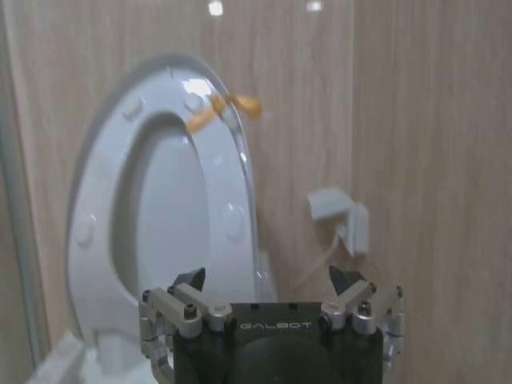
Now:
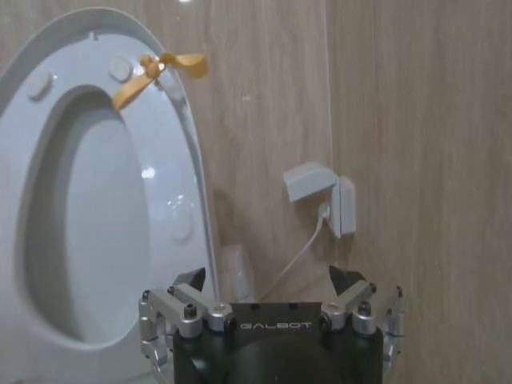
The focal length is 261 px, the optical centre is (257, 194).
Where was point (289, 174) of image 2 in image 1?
[312, 194]
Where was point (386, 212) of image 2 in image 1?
[393, 237]
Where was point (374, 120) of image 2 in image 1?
[388, 161]
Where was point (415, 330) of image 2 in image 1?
[411, 336]
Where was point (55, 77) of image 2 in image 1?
[144, 101]
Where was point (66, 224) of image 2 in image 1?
[138, 214]
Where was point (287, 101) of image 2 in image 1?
[314, 132]
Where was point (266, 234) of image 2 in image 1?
[287, 243]
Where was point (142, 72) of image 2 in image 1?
[210, 106]
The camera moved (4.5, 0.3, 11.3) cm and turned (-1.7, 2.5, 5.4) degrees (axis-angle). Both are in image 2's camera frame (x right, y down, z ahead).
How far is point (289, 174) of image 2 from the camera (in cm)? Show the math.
In image 1: (312, 194)
Lens distortion: small
Without the rotation = (312, 194) rotated by (1.7, -2.5, -5.4) degrees = (300, 182)
Parallax in x = 300 - 289 = 11 px
Pixels from centre = 300 - 257 = 43 px
Depth = (focal length · move right - pixels from centre · move ahead) / parallax = (261 · 4.5 - 43 · 11.3) / 11 = (1174.5 - 485.9) / 11 = 688.6 / 11 = 62.6 cm
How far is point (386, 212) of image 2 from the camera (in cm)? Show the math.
In image 1: (393, 237)
Lens distortion: small, but non-square pixels can throw off triangulation
Depth by eye ≈ 46.4 cm
